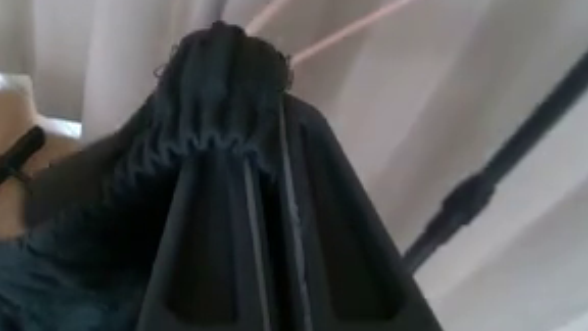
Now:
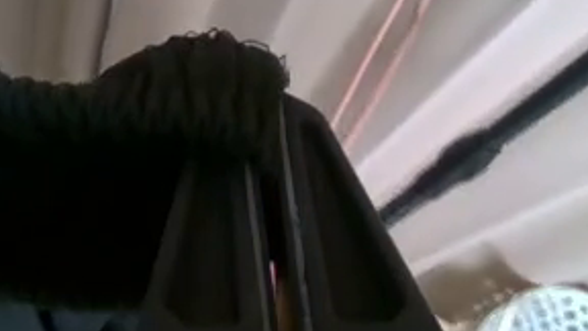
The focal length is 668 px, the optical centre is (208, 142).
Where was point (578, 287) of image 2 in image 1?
out of view
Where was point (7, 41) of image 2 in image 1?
[123, 99]
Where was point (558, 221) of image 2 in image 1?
out of view
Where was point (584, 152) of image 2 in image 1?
out of view
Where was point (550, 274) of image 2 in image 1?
out of view
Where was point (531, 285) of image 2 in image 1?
out of view
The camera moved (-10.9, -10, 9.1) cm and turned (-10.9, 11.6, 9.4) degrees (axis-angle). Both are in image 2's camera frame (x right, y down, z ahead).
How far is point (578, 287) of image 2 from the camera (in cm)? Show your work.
In image 1: out of view, so can't triangulate
Depth ≈ 109.8 cm
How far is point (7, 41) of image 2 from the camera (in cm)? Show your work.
In image 1: (123, 99)
Lens distortion: small
Corrected for the turn = (123, 99) rotated by (10.9, -11.6, -9.4) degrees = (-42, -10)
Disparity in y = -10 - 41 = -51 px
Pixels from centre = -10 - 142 = -152 px
Depth = (focal length * move down - pixels from centre * move ahead) / disparity = (668 * (-10) - (-152) * 9.1) / (-51) = (-6680 - (-1383.2)) / (-51) = -5296.8 / (-51) = 103.9 cm
